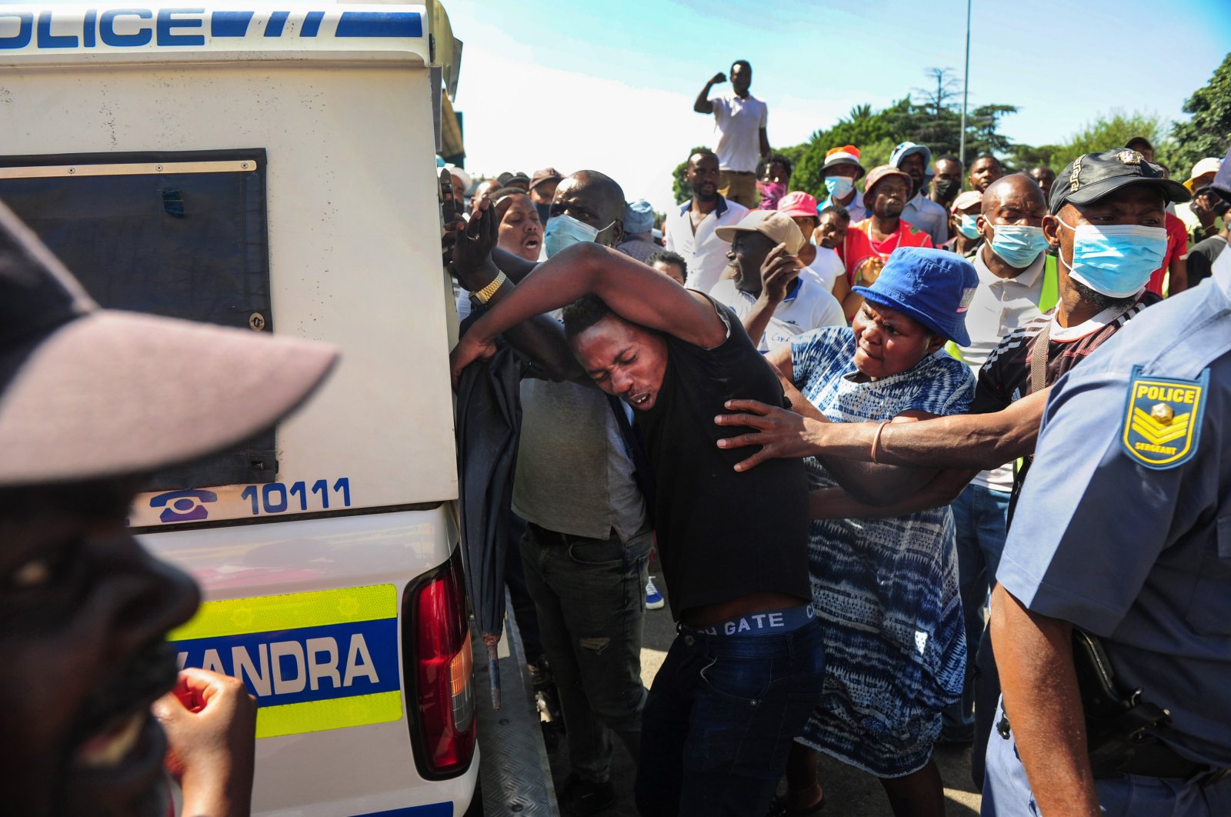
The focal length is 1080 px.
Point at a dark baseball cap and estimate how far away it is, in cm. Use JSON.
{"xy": [1109, 178], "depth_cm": 191.5}
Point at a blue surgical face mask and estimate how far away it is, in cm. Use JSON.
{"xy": [1115, 256], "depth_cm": 192.0}
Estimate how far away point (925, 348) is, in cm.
190.6
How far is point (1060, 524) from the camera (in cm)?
124.1
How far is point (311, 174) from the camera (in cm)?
146.5
